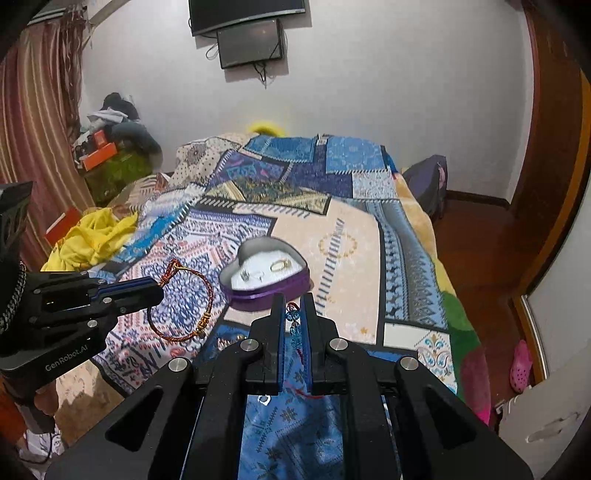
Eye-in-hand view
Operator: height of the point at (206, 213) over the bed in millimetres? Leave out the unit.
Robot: 20
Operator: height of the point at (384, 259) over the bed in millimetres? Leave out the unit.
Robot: 0
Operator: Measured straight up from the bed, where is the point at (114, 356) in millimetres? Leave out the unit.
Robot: 28
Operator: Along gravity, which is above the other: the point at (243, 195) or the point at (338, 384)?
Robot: point at (338, 384)
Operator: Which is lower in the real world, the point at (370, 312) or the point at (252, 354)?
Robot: point at (370, 312)
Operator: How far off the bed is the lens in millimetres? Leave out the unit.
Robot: 199
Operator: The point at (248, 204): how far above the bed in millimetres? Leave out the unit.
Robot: 18
